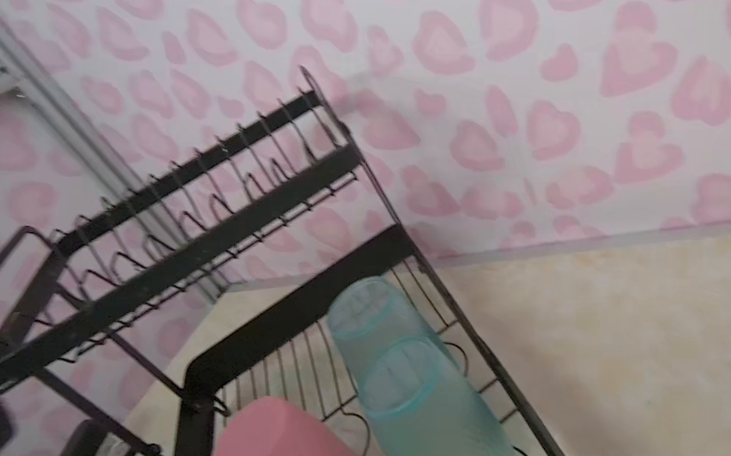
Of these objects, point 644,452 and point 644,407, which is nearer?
point 644,452

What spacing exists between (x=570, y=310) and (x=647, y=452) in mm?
150

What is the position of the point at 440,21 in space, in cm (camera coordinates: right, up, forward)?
(7.4, 18.5, 46.6)

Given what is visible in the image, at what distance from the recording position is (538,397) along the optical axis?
1.344 ft

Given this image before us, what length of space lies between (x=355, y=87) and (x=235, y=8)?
0.477ft

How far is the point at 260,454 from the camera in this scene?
36.0 cm

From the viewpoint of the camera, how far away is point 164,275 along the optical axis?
35.4 centimetres

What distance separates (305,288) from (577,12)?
411 millimetres

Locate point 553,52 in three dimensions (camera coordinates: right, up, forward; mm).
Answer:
(174, 153, 430)

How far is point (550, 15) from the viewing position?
1.349ft

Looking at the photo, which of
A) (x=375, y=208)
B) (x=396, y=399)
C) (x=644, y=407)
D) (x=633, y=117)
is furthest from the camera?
(x=375, y=208)

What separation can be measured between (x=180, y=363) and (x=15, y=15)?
0.465m

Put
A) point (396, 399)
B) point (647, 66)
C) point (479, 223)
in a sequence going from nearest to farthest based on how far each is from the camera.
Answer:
1. point (396, 399)
2. point (647, 66)
3. point (479, 223)

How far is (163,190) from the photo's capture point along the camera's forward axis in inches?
21.08

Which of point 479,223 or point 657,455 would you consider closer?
point 657,455

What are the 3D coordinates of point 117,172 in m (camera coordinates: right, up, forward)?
(-0.350, 0.078, 0.834)

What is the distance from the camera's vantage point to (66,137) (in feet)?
2.604

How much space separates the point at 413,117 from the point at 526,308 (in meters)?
0.229

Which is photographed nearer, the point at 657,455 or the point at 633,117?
the point at 657,455

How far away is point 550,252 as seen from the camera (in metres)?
0.539

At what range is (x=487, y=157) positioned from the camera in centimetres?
53.3

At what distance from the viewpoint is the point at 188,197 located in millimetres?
819

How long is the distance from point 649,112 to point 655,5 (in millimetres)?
94
